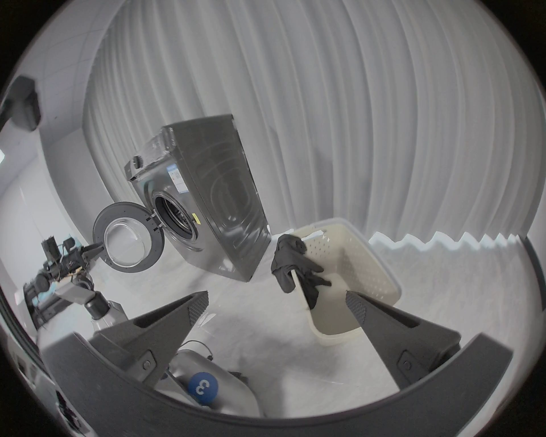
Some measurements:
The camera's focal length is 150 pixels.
> How far are the spot at pixel 247,324 and the spot at pixel 247,133 from each other? Measure in cm. Tell me briefly.
Looks like 96.0 cm.
> In this picture, how far from the camera is the spot at pixel 247,133? Measure in cm. Tell me briefly.
Around 69.5 cm.
> Distance of the spot at pixel 282,170 relative to the spot at pixel 167,220? Measure in cm. Tell me briefly.
Best guess: 75.4 cm.
> Guess how far the spot at pixel 179,116 is from the lens. Measure in cm. Tell me briefly.
Maybe 81.2 cm.
> Can you estimate how far the spot at pixel 179,116 is from the spot at pixel 167,170? Measure in cm. Tell me briefly.
roughly 72.7 cm
> How far is the spot at pixel 282,170 from where the picture was taken? Measure in cm. Answer in a sentence.
I'd estimate 81.4 cm.
> the depth at the spot at pixel 247,324? Measure in cm. Tell me briefly.
61.6 cm or so.
